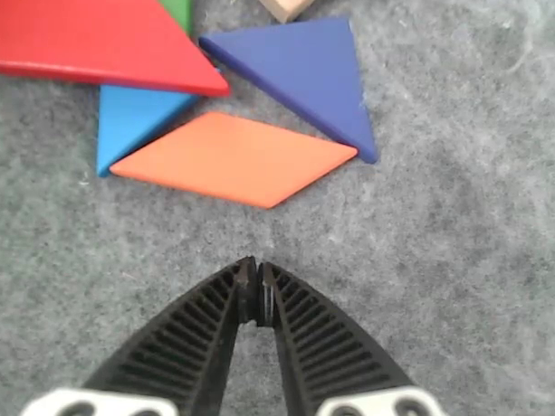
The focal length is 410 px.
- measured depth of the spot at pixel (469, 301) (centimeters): 15.1
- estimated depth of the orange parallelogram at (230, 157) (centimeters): 12.8
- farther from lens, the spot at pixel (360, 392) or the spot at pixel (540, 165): spot at pixel (540, 165)
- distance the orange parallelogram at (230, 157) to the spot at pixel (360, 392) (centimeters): 7.7
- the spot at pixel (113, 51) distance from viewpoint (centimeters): 11.6
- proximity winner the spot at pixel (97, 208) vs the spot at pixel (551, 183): spot at pixel (97, 208)
